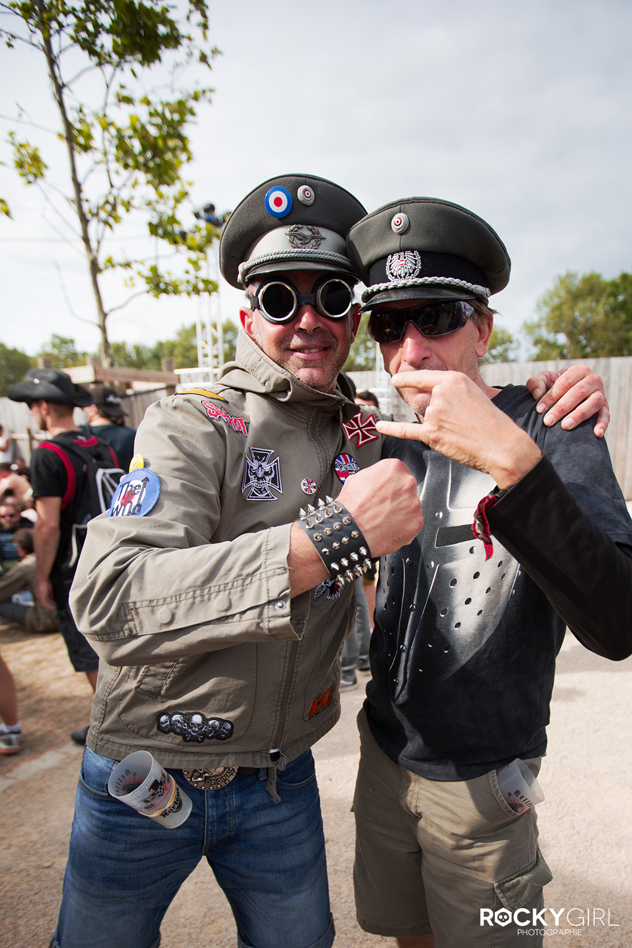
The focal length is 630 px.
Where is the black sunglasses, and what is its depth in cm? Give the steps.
Location: (292, 301)
Opposite edges: (249, 301), (352, 297)
Size in pixels = √((352 − 249)² + (301 − 297)²) = 103 px
Actual size ≈ 18.1 cm
Distance = focal length × actual size / size in pixels = 630 × 18.1 / 103 = 110.7 cm
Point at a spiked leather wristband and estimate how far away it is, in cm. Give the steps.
Location: (336, 540)
Opposite edges: (310, 504), (359, 576)
Size in pixels = √((359 − 310)² + (576 − 504)²) = 87 px
Actual size ≈ 11.0 cm
Distance = focal length × actual size / size in pixels = 630 × 11.0 / 87 = 79.7 cm
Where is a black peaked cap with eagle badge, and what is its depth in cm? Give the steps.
Location: (426, 252)
Opposite edges: (347, 246), (510, 260)
Size in pixels = √((510 − 347)² + (260 − 246)²) = 164 px
Actual size ≈ 27.2 cm
Distance = focal length × actual size / size in pixels = 630 × 27.2 / 164 = 104.5 cm
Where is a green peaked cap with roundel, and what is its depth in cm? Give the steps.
Location: (288, 229)
Opposite edges: (220, 252), (360, 205)
Size in pixels = √((360 − 220)² + (252 − 205)²) = 148 px
Actual size ≈ 26.4 cm
Distance = focal length × actual size / size in pixels = 630 × 26.4 / 148 = 112.4 cm
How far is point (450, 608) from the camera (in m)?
1.055
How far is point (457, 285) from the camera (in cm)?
103.9
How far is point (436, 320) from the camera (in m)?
1.051
